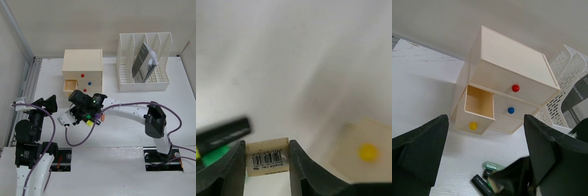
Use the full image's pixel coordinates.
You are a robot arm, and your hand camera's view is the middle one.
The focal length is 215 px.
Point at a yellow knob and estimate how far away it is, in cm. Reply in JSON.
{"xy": [367, 151], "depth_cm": 22.2}
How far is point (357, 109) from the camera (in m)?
0.37
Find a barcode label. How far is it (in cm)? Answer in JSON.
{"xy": [267, 156], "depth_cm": 14.1}
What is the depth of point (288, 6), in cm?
25.7
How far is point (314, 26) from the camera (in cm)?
28.2
